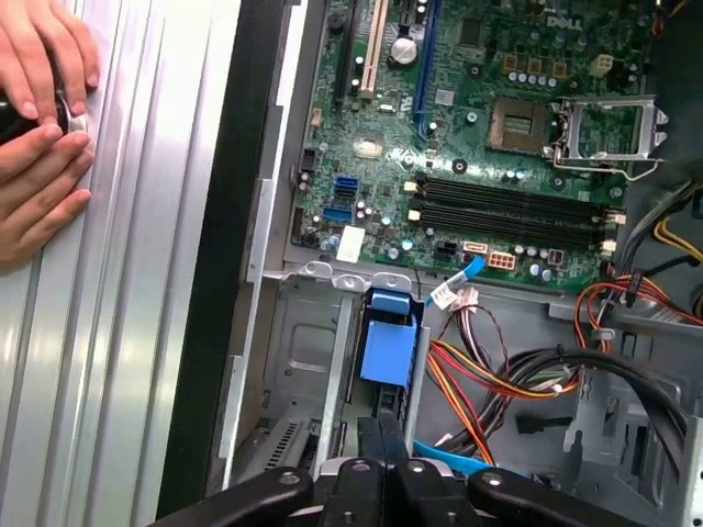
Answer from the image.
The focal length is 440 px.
farther object (the disk seen at (390, 342) | the point at (683, 382))	the point at (683, 382)
distance from camera to the point at (71, 247)	36.2 centimeters
the point at (71, 247) to the disk seen at (390, 342) straight line	30.9 centimeters
range to the point at (377, 34)	32.2 centimeters
lens-to-point at (134, 453) distance	35.8 centimeters
